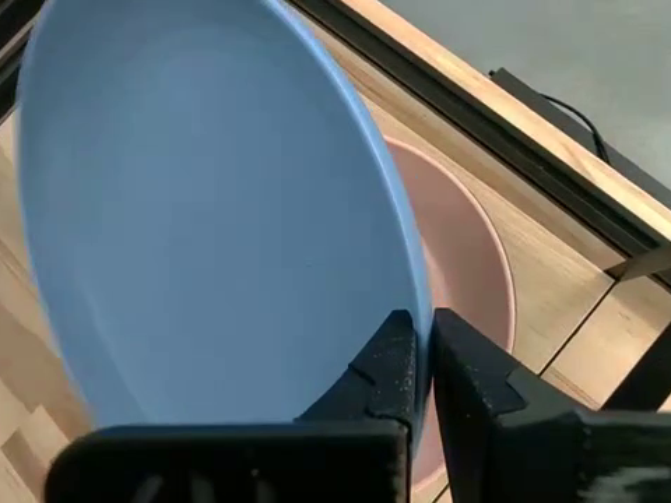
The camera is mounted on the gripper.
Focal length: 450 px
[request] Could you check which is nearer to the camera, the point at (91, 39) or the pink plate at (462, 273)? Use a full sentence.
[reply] Of the two, the point at (91, 39) and the pink plate at (462, 273), the one nearest the camera is the point at (91, 39).
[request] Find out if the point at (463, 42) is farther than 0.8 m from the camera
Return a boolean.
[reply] True
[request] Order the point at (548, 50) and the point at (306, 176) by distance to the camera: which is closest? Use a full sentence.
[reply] Comparing the point at (548, 50) and the point at (306, 176), the smaller distance from the camera belongs to the point at (306, 176).
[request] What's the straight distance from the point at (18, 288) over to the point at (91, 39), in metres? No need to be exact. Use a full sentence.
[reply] The straight-line distance between the point at (18, 288) and the point at (91, 39) is 0.31 m.
